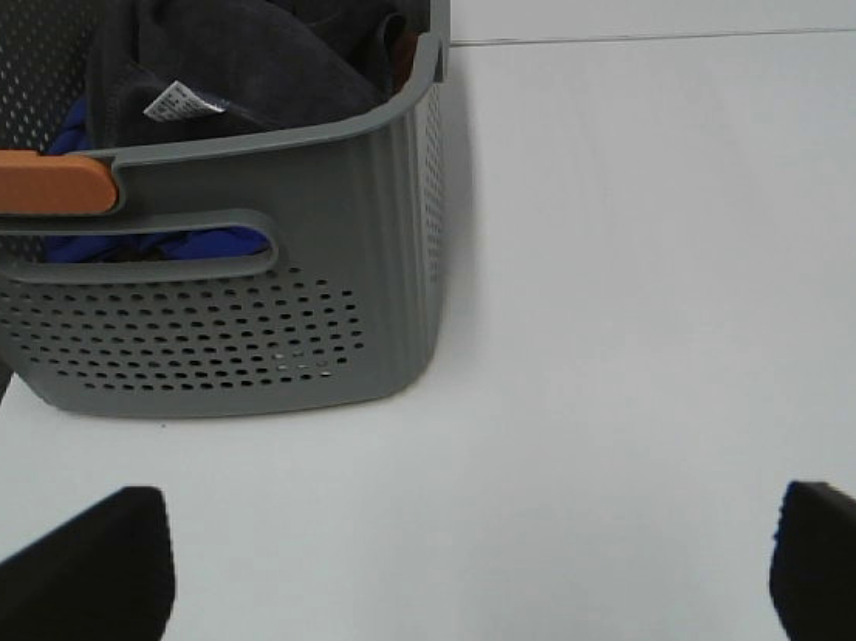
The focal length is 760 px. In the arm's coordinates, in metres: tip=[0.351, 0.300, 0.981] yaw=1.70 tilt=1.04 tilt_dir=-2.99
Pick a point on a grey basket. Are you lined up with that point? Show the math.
Grey basket: at (290, 308)
Spot straight below the gripper: below the picture
Gap right in the picture: about -0.088 m
Gap up in the picture: about 0.186 m
Picture right, in the arm's axes = (cos(yaw), sin(yaw)) = (cos(1.70), sin(1.70)) = (-0.129, 0.992)
Picture up, in the arm's axes = (-sin(yaw), cos(yaw)) = (-0.992, -0.129)
Move = gap right * picture right + gap up * picture up = -0.088 * (-0.129, 0.992) + 0.186 * (-0.992, -0.129) = (-0.173, -0.111) m
Goal = tip + move = (0.351, 0.300) + (-0.173, -0.111) = (0.178, 0.189) m
Distance to move = sqrt((-0.173)^2 + (-0.111)^2) = 0.206 m
Lined up (within 0.02 m)? 0.206 >= 0.02, so no
